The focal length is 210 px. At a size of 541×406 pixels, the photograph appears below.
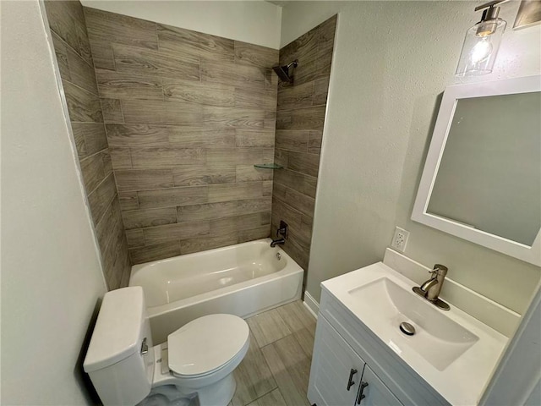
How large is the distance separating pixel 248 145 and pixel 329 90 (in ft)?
2.94

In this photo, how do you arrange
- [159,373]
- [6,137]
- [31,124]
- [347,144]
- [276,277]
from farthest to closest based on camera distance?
[276,277] → [347,144] → [159,373] → [31,124] → [6,137]

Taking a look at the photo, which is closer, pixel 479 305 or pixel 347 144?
pixel 479 305

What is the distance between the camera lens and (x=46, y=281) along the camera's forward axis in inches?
24.3

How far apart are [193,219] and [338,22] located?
190 centimetres

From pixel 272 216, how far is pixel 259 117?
104 cm

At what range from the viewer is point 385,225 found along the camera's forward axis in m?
1.20

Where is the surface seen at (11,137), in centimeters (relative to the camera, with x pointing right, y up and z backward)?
(-66, 17, -54)

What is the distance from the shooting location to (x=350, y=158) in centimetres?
136

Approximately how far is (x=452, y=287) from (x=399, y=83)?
99 centimetres

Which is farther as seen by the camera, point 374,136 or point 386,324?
point 374,136

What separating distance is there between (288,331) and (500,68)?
74.6 inches

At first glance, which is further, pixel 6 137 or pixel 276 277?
pixel 276 277

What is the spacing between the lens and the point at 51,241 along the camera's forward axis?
0.67 metres

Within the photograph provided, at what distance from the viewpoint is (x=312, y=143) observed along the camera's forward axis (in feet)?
5.34

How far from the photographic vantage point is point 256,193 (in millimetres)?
2256

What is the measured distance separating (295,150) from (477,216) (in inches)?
49.9

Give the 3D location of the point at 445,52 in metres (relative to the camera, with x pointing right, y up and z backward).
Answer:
(0.72, 0.62, -0.87)

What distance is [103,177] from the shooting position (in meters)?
1.36

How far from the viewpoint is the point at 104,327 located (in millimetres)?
853

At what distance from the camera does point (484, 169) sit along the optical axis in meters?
0.83

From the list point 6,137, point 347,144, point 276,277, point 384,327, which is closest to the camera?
point 6,137

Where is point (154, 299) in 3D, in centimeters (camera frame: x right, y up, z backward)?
(-100, -83, -182)
